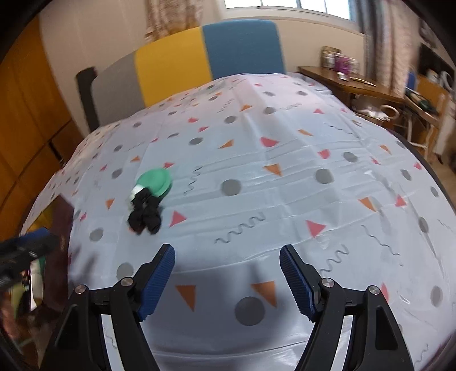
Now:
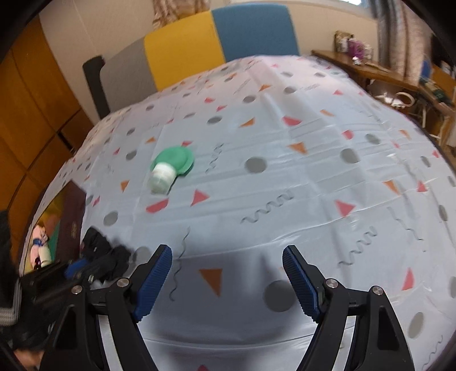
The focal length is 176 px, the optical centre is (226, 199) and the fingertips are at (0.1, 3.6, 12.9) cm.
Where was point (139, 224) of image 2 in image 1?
[122, 242]
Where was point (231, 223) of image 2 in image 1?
[206, 243]
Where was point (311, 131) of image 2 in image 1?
[287, 152]
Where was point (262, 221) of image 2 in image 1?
[234, 242]
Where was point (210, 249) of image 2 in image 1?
[186, 267]
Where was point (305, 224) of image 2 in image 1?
[275, 245]
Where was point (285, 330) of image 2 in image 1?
[259, 342]
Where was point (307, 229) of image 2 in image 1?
[277, 249]
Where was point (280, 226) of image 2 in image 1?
[251, 246]
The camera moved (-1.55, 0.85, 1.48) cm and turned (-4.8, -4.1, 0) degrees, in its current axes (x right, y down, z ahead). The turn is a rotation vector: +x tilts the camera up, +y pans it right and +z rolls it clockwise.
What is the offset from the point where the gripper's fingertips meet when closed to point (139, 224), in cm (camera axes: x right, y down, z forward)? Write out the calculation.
Same point in image 1: (122, 242)
Lens distortion: too large to triangulate
Depth ≈ 22.6 cm
Right of the camera ≈ -12.4 cm
Down from the camera ≈ 3.6 cm
Offset = (right, down, depth) − fingertips = (-12.4, 3.6, 22.6) − (0.1, 3.6, 12.9) = (-12.5, 0.0, 9.7) cm
Would the fingertips close on that exact spot? no
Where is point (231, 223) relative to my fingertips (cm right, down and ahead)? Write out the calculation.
Same point in image 1: (206, 243)
Lens distortion: too large to triangulate
Depth ≈ 19.8 cm
Right of the camera = (x − centre x) × depth / focal length = (231 − 226) × 19.8 / 176 = 0.6 cm
Down from the camera = (y − centre y) × depth / focal length = (223 − 199) × 19.8 / 176 = 2.7 cm
Offset = (right, down, depth) − fingertips = (0.6, 2.7, 19.8) − (0.1, 3.6, 12.9) = (0.5, -0.9, 6.9) cm
Would the fingertips close on that exact spot? no
